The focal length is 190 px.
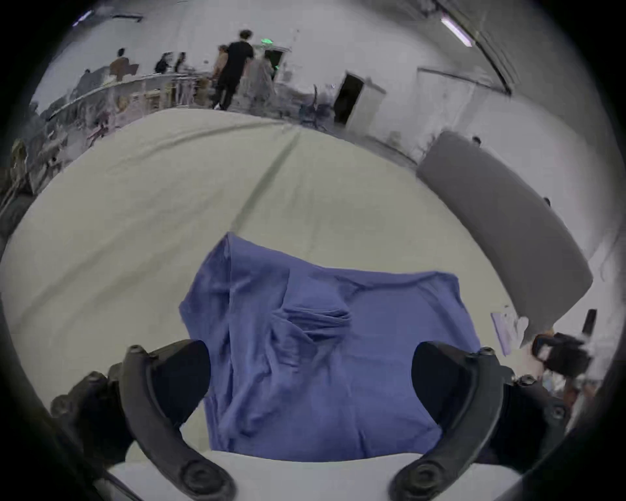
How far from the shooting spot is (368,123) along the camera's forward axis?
5.66m

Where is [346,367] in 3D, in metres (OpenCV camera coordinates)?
(0.039, 0.139, 0.193)

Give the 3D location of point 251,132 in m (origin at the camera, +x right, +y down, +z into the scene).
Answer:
(-0.245, -0.474, 0.619)

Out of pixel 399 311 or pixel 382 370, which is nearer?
pixel 382 370

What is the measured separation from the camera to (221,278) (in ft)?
0.70

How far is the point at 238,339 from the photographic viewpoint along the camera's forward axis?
0.569ft

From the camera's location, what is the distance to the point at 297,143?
687mm

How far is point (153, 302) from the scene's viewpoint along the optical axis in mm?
159

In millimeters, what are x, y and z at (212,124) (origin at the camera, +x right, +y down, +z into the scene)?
(-424, -535, 589)

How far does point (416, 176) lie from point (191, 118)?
161.7 cm

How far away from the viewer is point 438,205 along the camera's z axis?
921mm

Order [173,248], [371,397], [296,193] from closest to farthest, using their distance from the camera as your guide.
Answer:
[371,397] → [173,248] → [296,193]

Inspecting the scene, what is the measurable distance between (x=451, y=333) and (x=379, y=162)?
40.03 inches

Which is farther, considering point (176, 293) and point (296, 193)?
point (296, 193)

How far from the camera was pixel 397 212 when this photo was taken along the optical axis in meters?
0.56

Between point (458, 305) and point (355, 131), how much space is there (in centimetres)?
733.6

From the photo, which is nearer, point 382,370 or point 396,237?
point 382,370

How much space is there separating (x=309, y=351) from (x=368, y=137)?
25.344 ft

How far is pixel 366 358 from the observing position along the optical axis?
20.8 cm

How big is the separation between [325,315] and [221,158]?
0.46 metres

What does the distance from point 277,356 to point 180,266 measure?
6.58 inches

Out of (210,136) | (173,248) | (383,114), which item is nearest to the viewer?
(173,248)

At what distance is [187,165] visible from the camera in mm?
348
